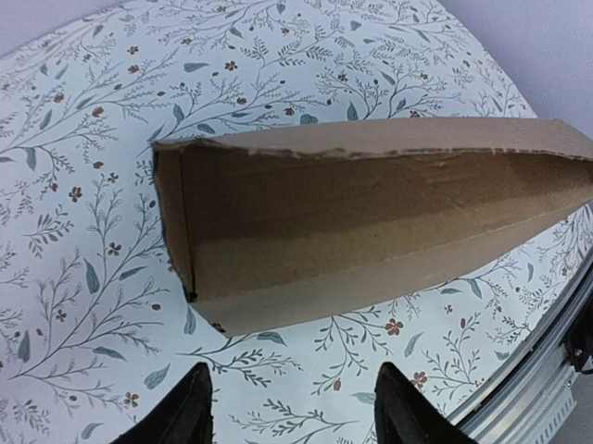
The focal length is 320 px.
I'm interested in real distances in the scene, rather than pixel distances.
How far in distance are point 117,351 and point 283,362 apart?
5.94 inches

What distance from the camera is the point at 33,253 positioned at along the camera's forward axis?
0.247 metres

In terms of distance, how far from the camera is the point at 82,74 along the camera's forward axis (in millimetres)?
323

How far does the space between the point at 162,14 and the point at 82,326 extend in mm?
429

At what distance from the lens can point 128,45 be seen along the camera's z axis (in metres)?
0.348

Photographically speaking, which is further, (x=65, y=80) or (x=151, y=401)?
(x=65, y=80)

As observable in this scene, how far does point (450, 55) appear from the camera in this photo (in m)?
0.447

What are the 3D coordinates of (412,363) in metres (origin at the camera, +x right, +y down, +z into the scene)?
(0.118, 0.144, 0.275)

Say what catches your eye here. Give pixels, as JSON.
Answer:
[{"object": "box", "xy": [371, 223]}]

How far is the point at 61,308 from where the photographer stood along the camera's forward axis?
237mm

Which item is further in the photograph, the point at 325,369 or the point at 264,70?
the point at 264,70

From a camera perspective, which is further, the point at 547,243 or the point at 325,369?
the point at 547,243

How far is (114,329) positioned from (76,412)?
0.096m

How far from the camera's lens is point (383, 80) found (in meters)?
0.390

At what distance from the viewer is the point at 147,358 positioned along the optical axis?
0.240 metres

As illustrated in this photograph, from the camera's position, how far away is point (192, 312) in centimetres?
26.1

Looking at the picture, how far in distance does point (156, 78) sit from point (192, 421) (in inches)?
14.75

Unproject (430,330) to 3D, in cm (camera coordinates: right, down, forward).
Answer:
(13.9, 11.5, 28.8)
